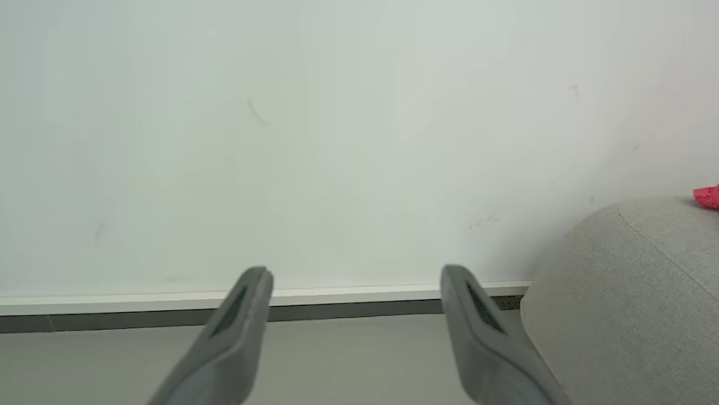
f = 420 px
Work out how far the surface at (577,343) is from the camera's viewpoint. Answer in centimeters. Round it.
54 cm.
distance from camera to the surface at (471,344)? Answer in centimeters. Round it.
Its depth is about 8 cm.
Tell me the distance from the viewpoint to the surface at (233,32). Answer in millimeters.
The surface at (233,32) sits about 479 mm away.
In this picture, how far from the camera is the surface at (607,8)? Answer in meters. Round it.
The camera is 0.56 m from the surface at (607,8).
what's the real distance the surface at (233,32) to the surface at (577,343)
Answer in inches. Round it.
Straight line: 23 in.
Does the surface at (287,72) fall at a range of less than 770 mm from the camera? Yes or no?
Yes
